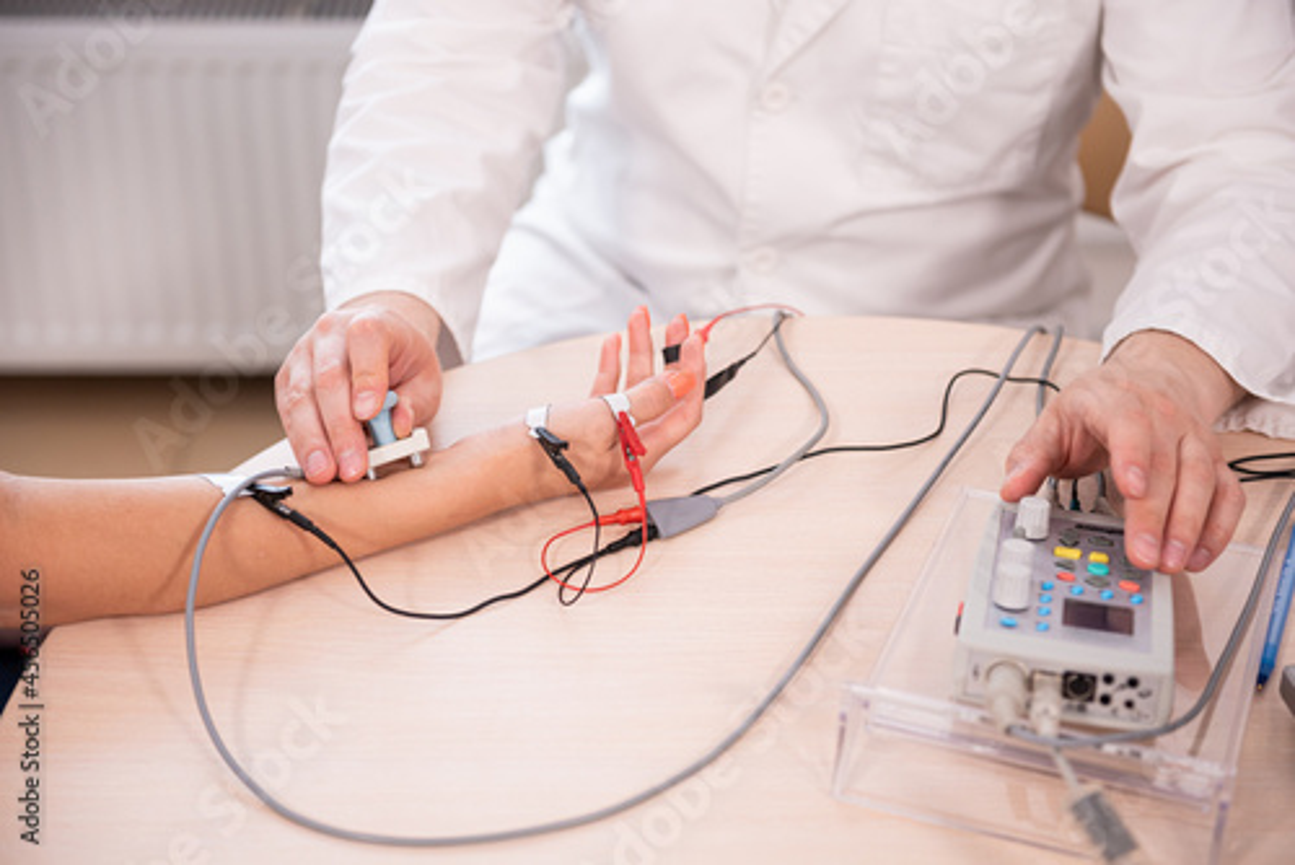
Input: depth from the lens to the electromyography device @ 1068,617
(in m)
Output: 1.187 meters
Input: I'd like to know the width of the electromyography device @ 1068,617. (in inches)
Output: 5.5 inches
